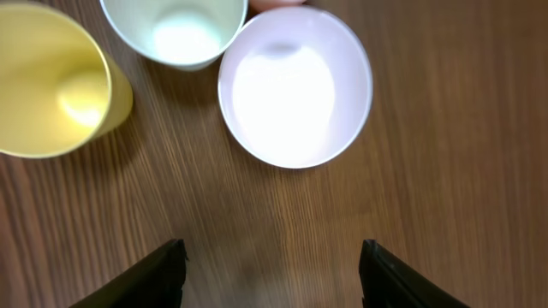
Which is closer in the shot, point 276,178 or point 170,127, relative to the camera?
point 170,127

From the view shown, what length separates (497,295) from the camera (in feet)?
1.13

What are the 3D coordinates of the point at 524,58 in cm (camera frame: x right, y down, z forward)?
(28.0, -10.8, 30.8)

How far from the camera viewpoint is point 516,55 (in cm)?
30.5

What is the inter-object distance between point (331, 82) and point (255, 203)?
0.440 feet

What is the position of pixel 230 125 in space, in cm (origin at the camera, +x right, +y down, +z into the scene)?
(-3.5, -2.4, 22.4)

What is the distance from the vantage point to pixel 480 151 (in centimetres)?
31.1

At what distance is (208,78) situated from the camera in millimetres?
239

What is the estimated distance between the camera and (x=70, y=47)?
0.19m

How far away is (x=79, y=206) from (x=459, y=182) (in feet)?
1.25

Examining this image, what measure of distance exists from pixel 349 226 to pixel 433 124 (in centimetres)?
14.0

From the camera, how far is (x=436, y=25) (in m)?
0.28

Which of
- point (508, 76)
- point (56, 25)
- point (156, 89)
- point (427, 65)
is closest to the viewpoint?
point (56, 25)

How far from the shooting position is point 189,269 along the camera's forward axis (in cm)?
25.7

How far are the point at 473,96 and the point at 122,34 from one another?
1.105 ft

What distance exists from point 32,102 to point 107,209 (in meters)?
0.10

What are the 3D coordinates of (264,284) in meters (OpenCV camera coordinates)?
(-0.010, 0.129, 0.275)

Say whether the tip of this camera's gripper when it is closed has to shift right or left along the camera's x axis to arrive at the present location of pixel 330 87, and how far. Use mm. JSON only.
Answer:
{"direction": "right", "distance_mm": 54}

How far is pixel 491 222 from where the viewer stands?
0.33m

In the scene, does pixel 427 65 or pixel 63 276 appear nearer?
pixel 63 276

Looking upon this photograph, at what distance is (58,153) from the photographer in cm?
14.2

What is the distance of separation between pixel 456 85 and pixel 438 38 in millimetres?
53

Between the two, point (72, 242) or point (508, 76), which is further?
point (508, 76)

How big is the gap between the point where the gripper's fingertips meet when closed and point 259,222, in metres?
0.17

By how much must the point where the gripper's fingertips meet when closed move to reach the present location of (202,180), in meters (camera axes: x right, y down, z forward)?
(-0.063, -0.010, 0.154)

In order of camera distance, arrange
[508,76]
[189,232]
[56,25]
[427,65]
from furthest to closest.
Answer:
[508,76], [427,65], [189,232], [56,25]

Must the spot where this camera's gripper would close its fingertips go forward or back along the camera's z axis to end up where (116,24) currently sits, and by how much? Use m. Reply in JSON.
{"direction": "forward", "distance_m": 0.069}
